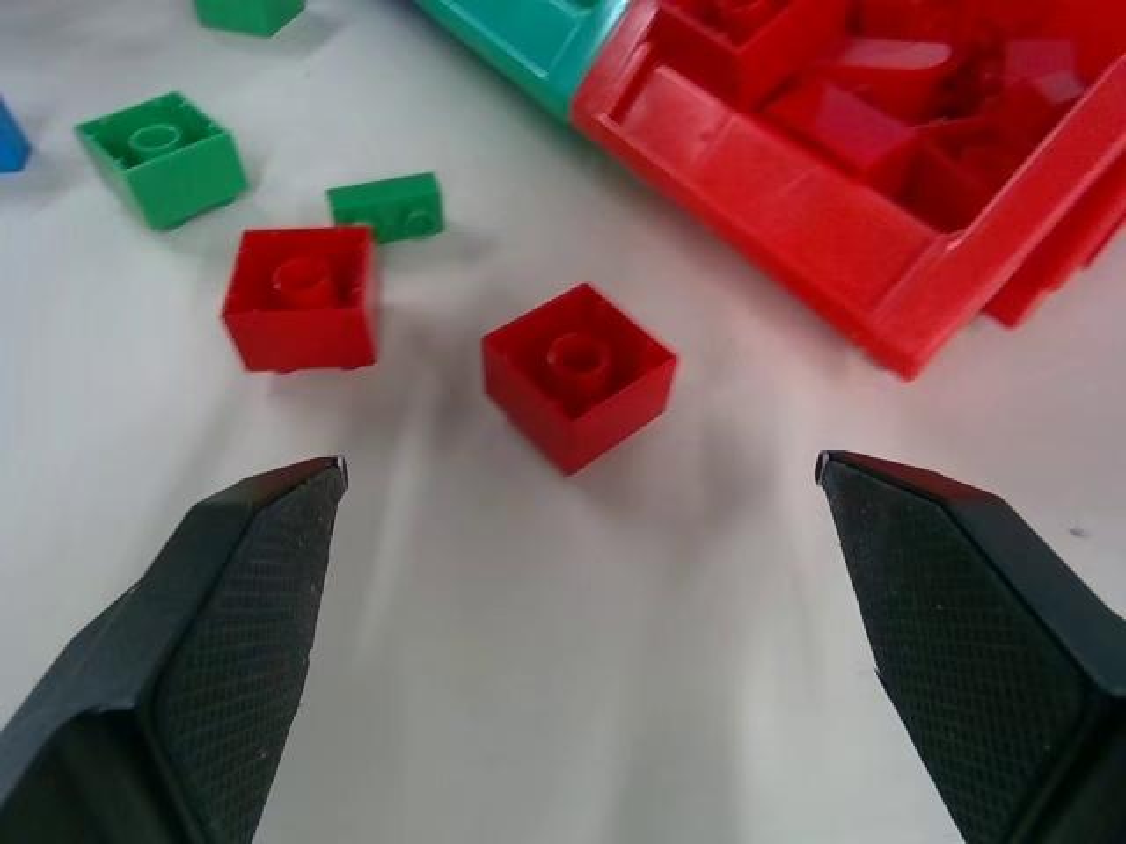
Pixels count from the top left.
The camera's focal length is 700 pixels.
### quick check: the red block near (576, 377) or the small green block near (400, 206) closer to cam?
The red block is closest.

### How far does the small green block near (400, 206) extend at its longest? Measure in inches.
around 1.2 in

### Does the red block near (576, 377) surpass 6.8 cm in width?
No

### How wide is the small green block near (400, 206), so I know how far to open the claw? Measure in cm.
I'd say 1.6 cm.

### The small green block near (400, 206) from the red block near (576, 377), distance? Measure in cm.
8.5 cm

